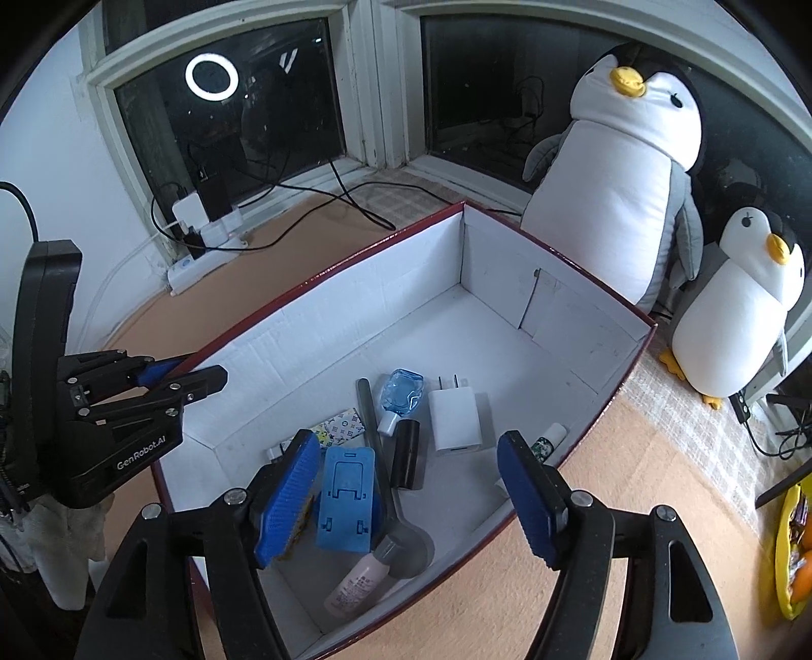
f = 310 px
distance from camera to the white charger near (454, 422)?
roughly 22.3 centimetres

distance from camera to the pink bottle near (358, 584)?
roughly 15.9 centimetres

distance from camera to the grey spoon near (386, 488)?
roughly 21.3 centimetres

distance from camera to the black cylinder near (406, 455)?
roughly 22.1 centimetres

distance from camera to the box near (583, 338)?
roughly 23.3 centimetres

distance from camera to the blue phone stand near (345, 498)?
roughly 19.7 centimetres

